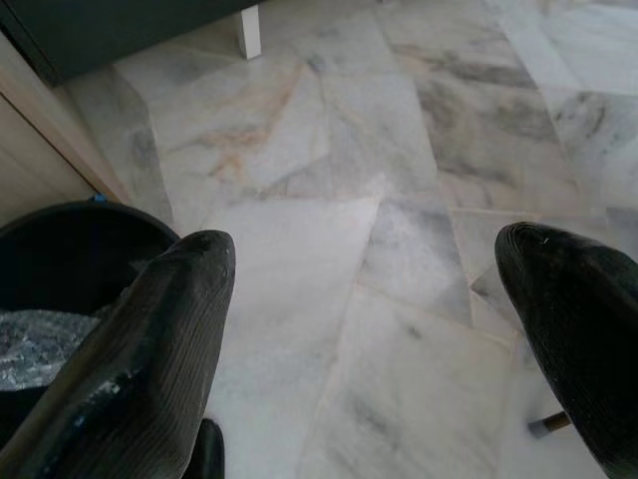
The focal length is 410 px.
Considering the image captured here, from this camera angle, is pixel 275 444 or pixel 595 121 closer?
pixel 275 444

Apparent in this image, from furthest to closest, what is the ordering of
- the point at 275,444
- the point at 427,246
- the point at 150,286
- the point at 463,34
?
the point at 463,34, the point at 427,246, the point at 275,444, the point at 150,286

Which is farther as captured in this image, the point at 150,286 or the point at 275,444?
the point at 275,444

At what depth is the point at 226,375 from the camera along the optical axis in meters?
0.691

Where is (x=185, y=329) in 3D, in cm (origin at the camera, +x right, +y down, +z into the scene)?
(-2.2, 1.5, 6.4)

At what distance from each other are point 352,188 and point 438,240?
207mm

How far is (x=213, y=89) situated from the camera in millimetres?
896

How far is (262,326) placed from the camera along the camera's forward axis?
0.728 meters

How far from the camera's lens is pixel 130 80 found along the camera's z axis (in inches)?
34.78

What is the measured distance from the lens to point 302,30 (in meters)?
0.972

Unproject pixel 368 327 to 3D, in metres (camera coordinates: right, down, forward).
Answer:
(0.090, 0.173, 0.745)

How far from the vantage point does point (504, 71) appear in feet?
3.232

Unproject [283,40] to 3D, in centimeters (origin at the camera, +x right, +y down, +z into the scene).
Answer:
(-8.6, -46.3, 95.7)

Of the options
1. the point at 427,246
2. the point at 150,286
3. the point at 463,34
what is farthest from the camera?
the point at 463,34

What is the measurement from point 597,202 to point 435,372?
54.5 centimetres

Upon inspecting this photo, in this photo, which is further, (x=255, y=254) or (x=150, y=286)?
(x=255, y=254)

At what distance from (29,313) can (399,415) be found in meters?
0.577

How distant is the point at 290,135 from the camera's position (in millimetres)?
877

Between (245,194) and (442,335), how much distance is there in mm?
474

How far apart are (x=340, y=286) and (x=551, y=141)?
61.4 centimetres

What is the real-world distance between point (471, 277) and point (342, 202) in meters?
0.299

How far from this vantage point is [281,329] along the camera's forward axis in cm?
72.9

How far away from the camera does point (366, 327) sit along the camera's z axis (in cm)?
74.5
